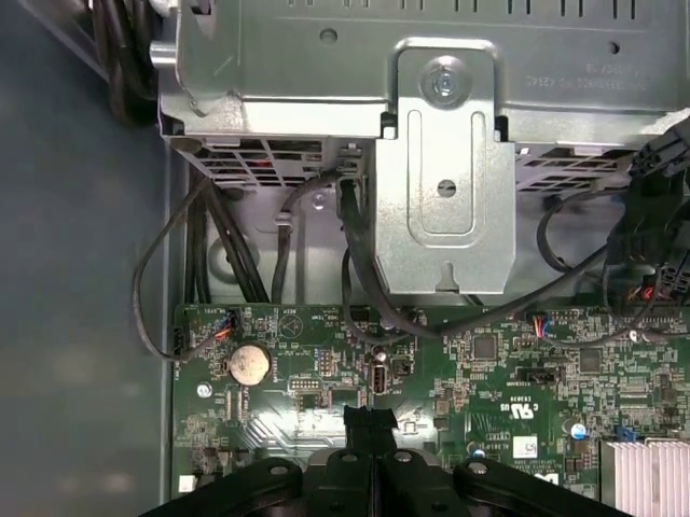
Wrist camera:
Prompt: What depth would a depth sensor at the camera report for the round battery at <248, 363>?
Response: Approx. 22 cm.

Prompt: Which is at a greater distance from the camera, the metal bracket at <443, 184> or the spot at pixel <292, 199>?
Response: The spot at pixel <292, 199>.

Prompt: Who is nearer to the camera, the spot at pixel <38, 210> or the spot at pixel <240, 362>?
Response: The spot at pixel <38, 210>.

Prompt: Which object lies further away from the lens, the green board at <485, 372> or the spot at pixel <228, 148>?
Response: The green board at <485, 372>.

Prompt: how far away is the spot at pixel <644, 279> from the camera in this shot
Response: Approx. 23 cm.

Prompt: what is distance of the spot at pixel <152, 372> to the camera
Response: Approx. 20 cm.

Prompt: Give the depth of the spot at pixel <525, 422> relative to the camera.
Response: Approx. 23 cm.

